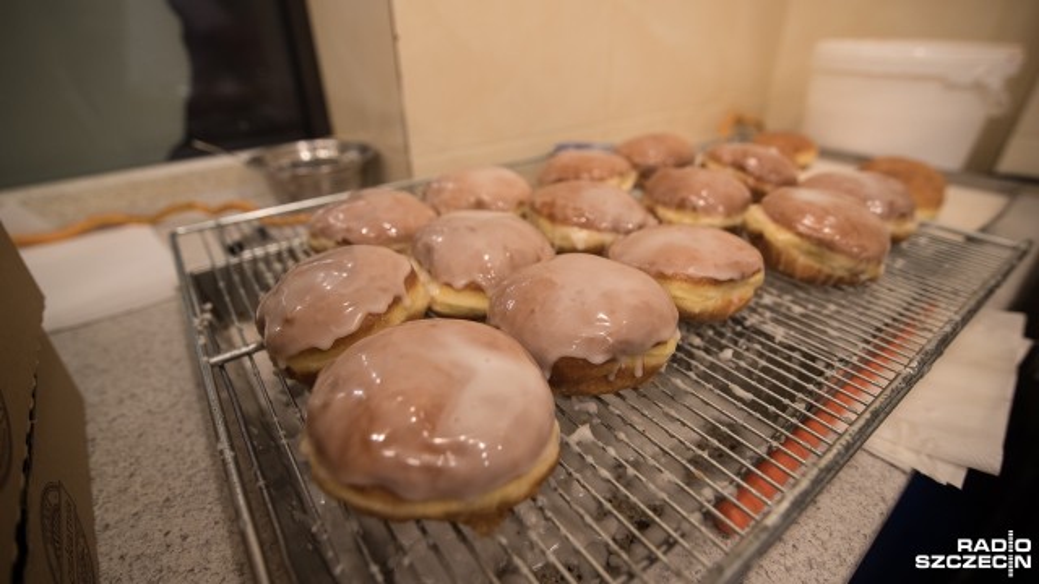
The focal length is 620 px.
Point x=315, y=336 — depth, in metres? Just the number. 0.280
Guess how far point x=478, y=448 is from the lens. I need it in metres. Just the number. 0.224
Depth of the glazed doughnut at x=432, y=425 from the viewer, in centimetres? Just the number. 22.5
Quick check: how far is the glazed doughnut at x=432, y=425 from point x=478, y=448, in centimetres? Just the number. 1.8
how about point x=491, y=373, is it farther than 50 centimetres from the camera No
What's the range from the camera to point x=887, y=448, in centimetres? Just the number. 29.2
